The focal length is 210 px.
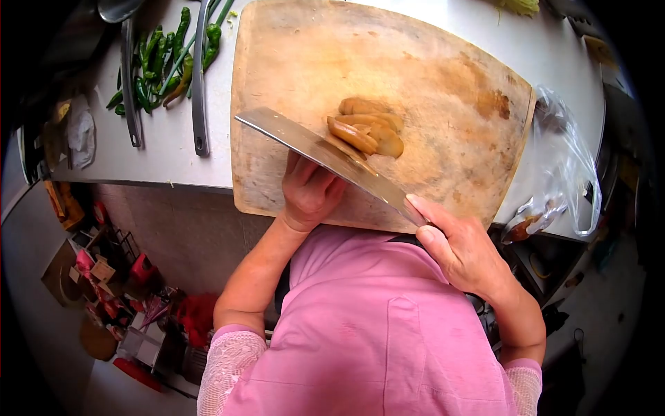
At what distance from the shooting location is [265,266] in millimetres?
278

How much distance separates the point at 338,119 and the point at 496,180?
0.915ft

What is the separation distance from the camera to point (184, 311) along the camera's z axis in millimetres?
1661

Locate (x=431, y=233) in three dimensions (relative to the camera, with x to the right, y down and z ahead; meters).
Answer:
(0.089, 0.014, 0.167)

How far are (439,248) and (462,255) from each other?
0.03 metres

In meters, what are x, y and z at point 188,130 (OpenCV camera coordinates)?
(-0.215, -0.134, 0.260)

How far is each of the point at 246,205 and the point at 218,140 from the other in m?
0.11

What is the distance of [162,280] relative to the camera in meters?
1.90

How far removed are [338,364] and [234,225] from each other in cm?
141.5

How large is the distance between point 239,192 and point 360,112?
201 millimetres

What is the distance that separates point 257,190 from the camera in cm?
29.3

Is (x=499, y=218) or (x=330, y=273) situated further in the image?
(x=499, y=218)

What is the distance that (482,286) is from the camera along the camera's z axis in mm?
160

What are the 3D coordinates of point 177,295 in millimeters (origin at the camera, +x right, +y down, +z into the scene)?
(-1791, 947, 1969)

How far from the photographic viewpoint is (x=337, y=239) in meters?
0.38

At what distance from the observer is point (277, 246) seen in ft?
0.90

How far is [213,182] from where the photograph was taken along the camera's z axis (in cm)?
31.3

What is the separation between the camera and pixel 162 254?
163.9 centimetres

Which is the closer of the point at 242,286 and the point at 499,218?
the point at 242,286

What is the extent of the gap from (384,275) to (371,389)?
0.14m
